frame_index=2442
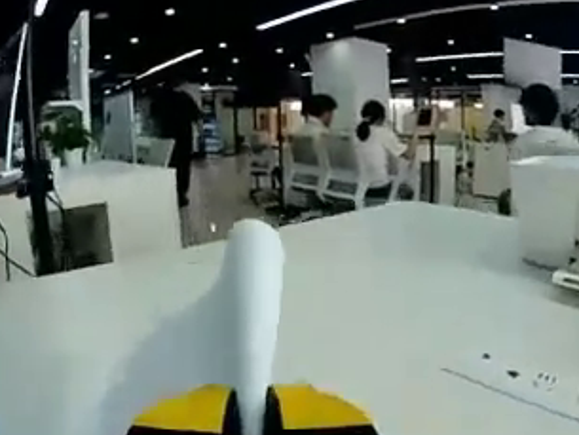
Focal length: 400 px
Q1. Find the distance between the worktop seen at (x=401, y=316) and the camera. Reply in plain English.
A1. Estimated at 0.407m.

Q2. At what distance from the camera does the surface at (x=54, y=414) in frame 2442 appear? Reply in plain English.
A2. 0.231m.

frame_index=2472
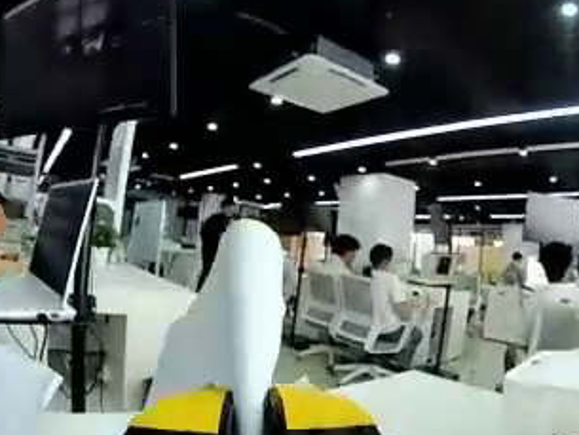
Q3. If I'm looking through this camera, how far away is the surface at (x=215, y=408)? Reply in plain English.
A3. Roughly 0.096m from the viewpoint.

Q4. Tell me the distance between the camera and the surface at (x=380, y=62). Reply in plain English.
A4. The surface at (x=380, y=62) sits about 3.401m away.

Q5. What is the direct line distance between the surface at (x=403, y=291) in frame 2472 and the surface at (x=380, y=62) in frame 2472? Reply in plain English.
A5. Looks like 2.038m.

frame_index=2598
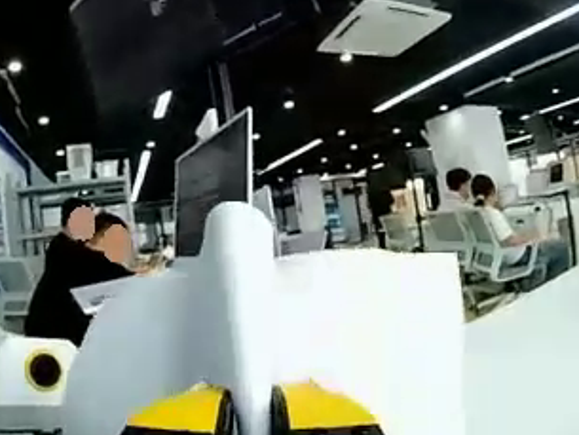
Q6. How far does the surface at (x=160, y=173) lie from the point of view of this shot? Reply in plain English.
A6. Estimated at 5.097m.

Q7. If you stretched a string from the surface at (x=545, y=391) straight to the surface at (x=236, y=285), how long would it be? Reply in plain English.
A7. I get 0.363m.

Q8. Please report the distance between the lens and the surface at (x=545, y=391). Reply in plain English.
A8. Maybe 0.309m.

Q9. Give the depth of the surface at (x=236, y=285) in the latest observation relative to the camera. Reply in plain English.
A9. Roughly 0.125m.

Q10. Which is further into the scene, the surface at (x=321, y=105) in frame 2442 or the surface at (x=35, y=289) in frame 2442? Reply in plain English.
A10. I'd go with the surface at (x=321, y=105) in frame 2442.

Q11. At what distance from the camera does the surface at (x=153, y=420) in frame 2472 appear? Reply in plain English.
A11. The surface at (x=153, y=420) in frame 2472 sits about 0.087m away.

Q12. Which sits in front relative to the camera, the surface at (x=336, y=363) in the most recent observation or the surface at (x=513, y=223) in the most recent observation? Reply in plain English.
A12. The closer one is the surface at (x=336, y=363) in the most recent observation.

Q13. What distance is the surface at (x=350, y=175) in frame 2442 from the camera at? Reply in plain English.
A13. Depth: 3.131m.

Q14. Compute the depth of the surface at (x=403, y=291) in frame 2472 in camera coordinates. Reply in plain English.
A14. That's 3.195m.

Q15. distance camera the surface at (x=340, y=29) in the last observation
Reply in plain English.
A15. About 3.088m.

